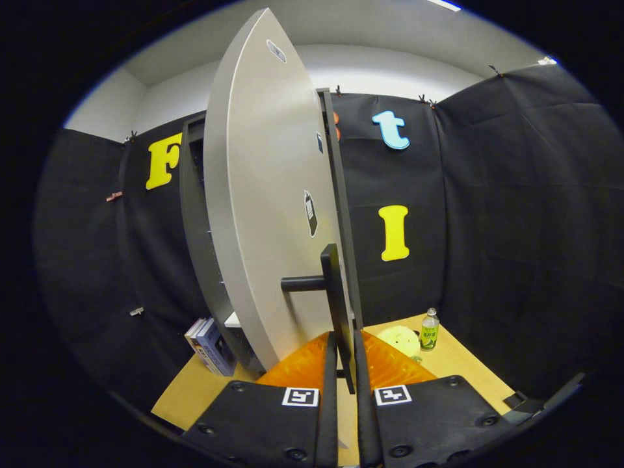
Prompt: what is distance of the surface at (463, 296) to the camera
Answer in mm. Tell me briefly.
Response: Relative to the camera, the surface at (463, 296) sits at a depth of 903 mm.

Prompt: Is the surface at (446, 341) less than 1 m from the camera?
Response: yep

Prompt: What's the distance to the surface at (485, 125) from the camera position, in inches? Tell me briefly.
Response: Seen from the camera, the surface at (485, 125) lies at a depth of 23.8 in.

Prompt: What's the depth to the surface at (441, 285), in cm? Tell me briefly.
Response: The distance between the lens and the surface at (441, 285) is 105.3 cm.

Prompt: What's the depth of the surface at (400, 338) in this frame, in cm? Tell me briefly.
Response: The surface at (400, 338) has a depth from the camera of 62.8 cm.

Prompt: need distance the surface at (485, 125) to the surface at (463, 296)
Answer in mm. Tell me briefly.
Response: From the surface at (485, 125) to the surface at (463, 296) it is 1045 mm.

